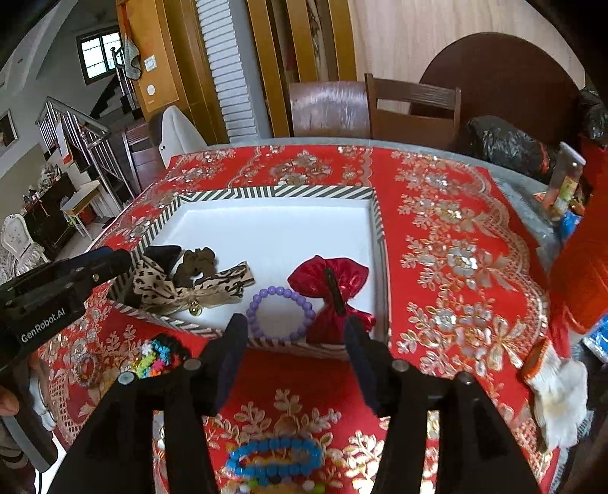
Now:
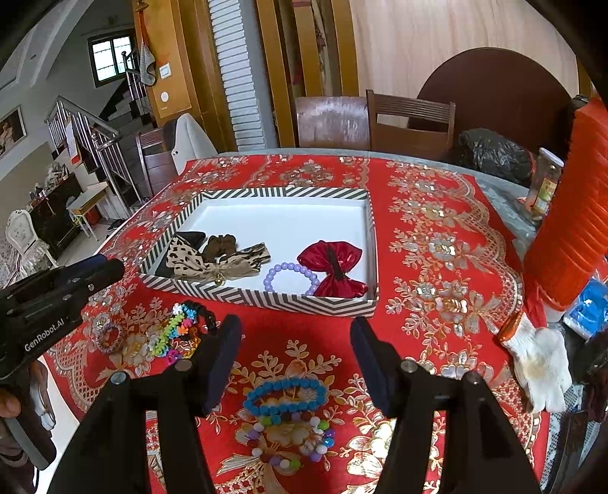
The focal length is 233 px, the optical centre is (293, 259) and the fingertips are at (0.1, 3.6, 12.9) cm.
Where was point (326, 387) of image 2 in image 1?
[322, 447]
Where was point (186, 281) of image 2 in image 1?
[155, 314]
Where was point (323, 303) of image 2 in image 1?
[319, 350]
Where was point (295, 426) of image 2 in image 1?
[286, 489]
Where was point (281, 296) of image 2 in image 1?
[264, 342]
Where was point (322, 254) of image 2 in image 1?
[318, 275]
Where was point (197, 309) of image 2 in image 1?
[171, 345]
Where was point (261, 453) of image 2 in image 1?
out of view
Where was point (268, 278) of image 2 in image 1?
[252, 308]
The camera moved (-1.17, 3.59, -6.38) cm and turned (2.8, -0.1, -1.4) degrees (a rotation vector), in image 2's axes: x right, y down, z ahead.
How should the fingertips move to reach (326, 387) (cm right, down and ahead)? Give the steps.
Match in image 1: (322, 447)
Lens distortion: too large to triangulate
Depth by eye ≈ 19.8 cm
Right of the camera ≈ 3.1 cm
Down from the camera ≈ 12.2 cm
Offset = (right, down, depth) - fingertips = (3.1, 12.2, 19.8) - (0.1, 3.6, 12.9) = (3.0, 8.6, 6.9) cm
Between the fingers? no
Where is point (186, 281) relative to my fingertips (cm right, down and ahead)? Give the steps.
Match in image 1: (155, 314)
Lens distortion: too large to triangulate
Depth by eye ≈ 26.5 cm
Right of the camera ≈ -13.2 cm
Down from the camera ≈ 2.7 cm
Offset = (right, down, depth) - fingertips = (-13.2, 2.7, 26.5) - (0.1, 3.6, 12.9) = (-13.3, -0.9, 13.6) cm
Between the fingers? no
